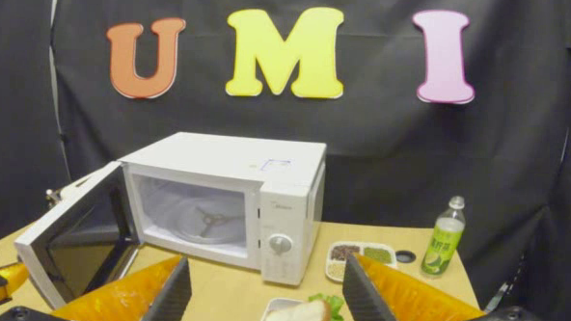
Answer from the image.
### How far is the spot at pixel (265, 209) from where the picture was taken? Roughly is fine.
Around 53cm

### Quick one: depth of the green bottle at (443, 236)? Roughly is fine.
Around 56cm

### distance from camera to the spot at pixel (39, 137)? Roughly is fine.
Around 87cm

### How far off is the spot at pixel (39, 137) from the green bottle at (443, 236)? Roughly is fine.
Around 129cm

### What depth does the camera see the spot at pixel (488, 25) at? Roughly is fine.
Around 67cm

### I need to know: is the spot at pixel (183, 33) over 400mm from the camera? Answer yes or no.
Yes

